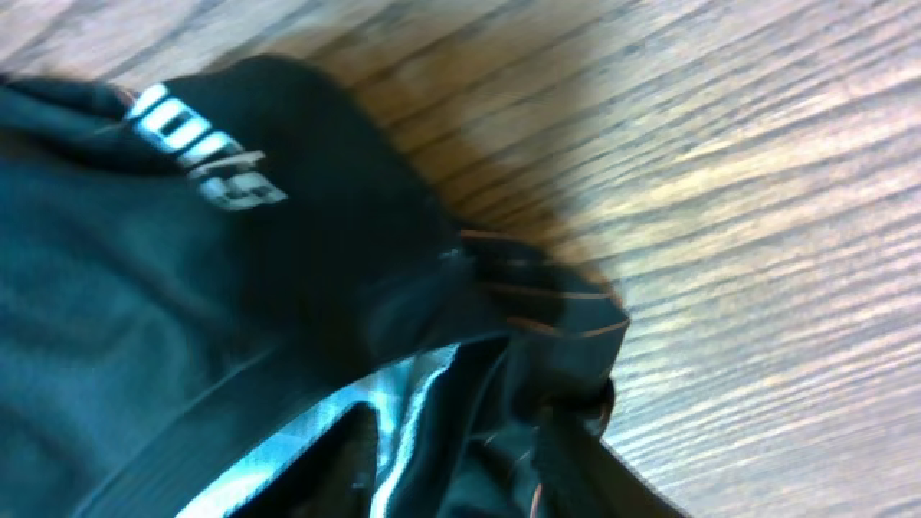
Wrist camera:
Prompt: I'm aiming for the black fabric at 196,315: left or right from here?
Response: left

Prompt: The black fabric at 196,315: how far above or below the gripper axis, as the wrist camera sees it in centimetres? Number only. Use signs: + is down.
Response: -1.3

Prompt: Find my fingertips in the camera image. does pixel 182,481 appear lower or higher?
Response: lower

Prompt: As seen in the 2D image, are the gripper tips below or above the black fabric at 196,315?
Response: below

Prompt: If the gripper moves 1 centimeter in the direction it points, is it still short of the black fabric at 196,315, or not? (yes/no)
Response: yes

